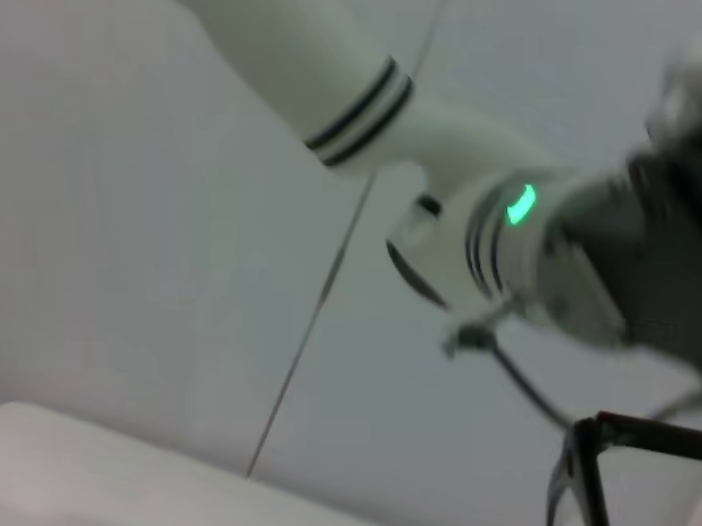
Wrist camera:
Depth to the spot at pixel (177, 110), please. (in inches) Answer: roughly 28.7 inches
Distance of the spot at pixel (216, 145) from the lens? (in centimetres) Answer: roughly 73.9 centimetres
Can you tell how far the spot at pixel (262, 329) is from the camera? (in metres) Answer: roughly 0.779 metres
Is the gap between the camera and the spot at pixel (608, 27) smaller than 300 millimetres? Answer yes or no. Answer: no
